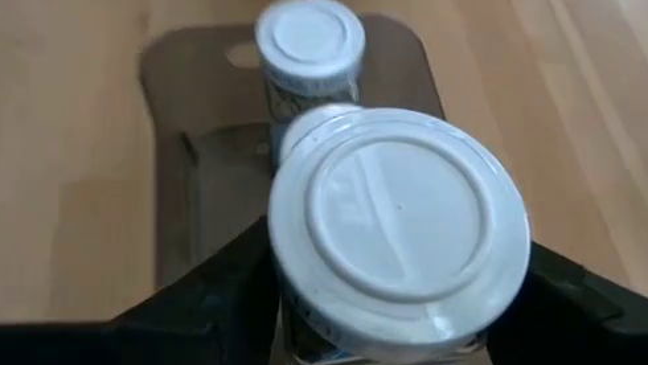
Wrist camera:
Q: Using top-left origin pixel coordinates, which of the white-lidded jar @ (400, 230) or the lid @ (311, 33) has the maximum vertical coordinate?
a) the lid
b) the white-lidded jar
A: b)
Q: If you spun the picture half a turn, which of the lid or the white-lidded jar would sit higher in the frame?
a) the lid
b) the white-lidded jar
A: b)
